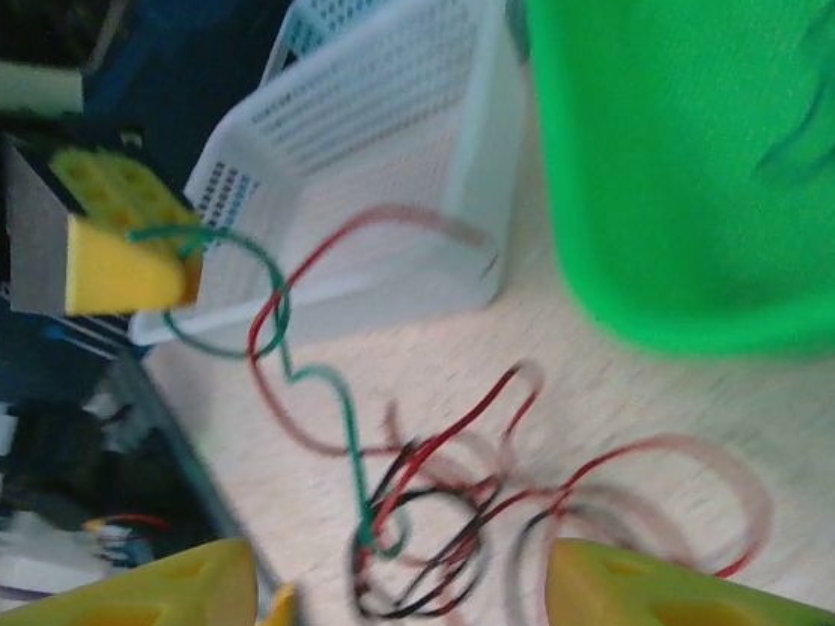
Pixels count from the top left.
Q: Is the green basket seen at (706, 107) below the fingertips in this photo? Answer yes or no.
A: No.
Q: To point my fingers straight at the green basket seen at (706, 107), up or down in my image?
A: Up.
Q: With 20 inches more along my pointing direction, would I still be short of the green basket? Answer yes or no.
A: No.
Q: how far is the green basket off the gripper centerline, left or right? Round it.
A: 7 inches to the right.
